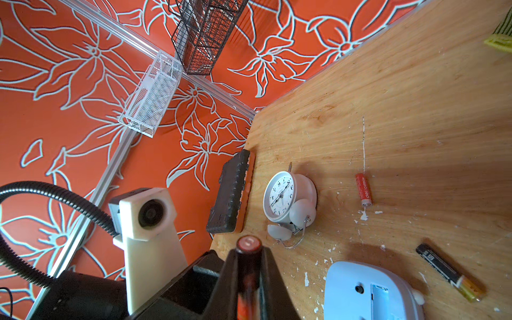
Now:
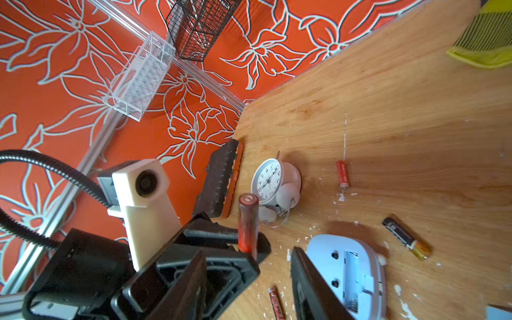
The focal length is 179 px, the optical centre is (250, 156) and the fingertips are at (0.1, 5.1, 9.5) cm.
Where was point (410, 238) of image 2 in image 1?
[454, 273]
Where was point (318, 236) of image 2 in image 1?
[338, 263]
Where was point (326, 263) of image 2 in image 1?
[349, 298]
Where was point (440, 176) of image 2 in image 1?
[490, 194]
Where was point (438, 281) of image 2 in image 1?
out of view
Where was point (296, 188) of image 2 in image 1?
[311, 205]
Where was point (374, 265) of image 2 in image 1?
[409, 305]
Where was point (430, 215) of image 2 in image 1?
[479, 244]
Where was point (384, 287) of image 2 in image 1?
out of view
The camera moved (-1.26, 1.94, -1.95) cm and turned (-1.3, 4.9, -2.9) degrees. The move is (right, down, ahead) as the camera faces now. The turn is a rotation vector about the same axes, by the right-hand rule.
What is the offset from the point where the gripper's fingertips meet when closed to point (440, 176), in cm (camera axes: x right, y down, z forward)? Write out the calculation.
Same point in image 1: (490, 194)
Lens distortion: small, but non-square pixels can throw off triangulation
Depth by eye ≈ 21.6 cm
Right of the camera = (x - centre x) · depth / focal length = (440 - 250) · 21.6 / 179 = 22.9 cm
Down from the camera = (y - centre y) · depth / focal length = (176 - 156) · 21.6 / 179 = 2.4 cm
From the fingertips = (right, down, depth) - fingertips = (22.9, 2.4, 21.6) - (0.1, 5.1, 9.5) = (22.8, -2.7, 12.1) cm
Between the fingers? no
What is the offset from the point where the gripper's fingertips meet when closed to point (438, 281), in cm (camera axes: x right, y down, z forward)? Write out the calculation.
Same point in image 1: out of view, so can't triangulate
Depth by eye ≈ 18.4 cm
Right of the camera ≈ 19.3 cm
Down from the camera ≈ 12.0 cm
From the fingertips = (right, down, depth) - fingertips = (19.3, 12.0, 18.4) - (0.1, 5.1, 9.5) = (19.2, 6.9, 8.9) cm
Between the fingers? no
